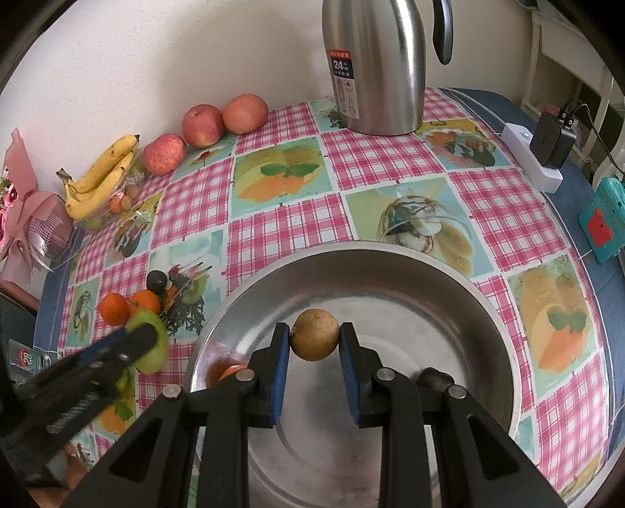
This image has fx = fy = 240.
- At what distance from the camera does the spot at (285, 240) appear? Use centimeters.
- 22.2 cm
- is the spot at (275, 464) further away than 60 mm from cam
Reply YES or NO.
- YES
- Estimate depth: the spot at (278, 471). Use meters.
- 0.132 m
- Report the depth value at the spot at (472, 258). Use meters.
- 0.176 m
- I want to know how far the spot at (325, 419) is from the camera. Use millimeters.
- 148 mm
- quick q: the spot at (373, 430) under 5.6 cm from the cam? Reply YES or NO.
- NO
